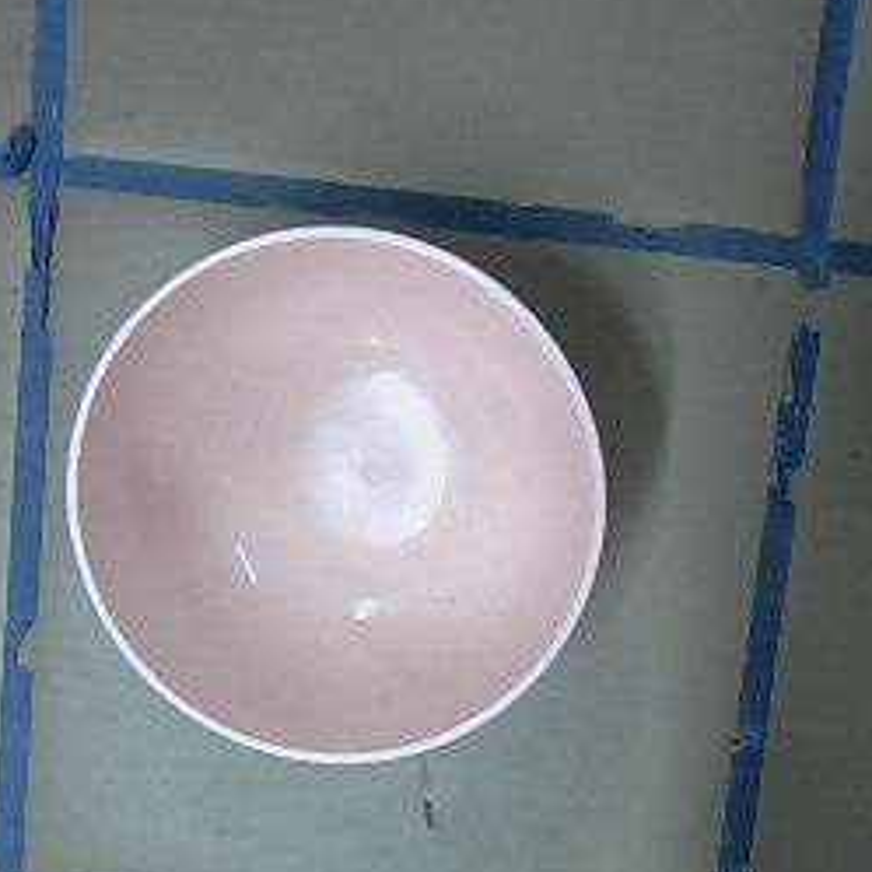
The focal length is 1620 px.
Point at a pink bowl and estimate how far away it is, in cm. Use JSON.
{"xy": [337, 474], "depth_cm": 50.3}
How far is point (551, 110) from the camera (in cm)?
49.1
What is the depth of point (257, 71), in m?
0.49
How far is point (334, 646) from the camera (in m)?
0.50
